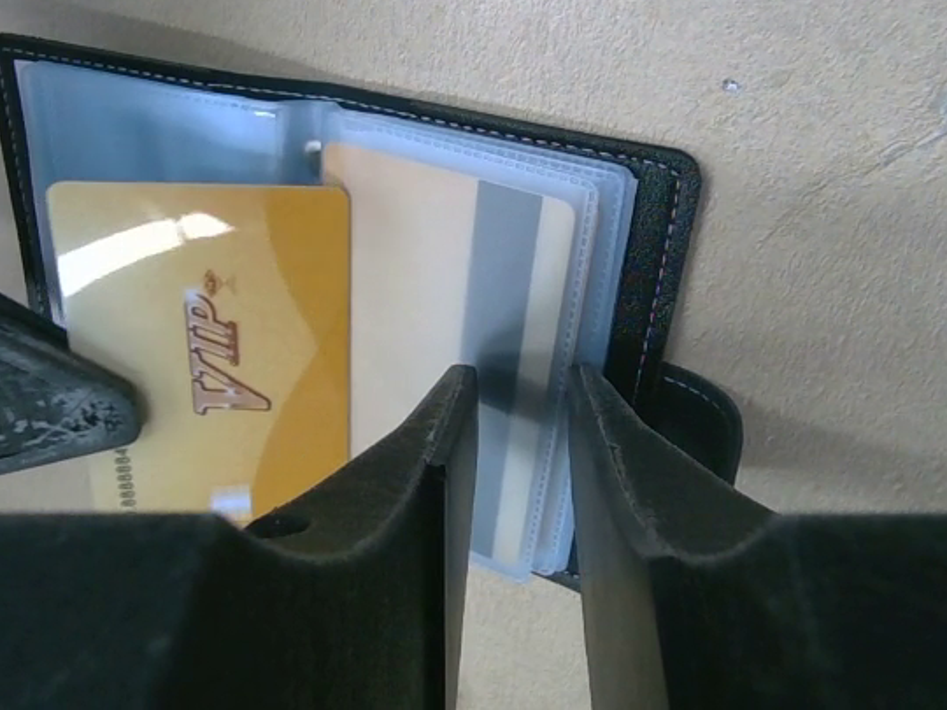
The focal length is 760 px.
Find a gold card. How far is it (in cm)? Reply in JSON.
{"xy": [202, 267], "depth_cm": 15.4}
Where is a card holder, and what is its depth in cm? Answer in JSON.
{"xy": [249, 104], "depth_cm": 15.5}
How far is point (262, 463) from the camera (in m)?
0.176
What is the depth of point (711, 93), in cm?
13.0
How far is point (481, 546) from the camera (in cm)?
17.4
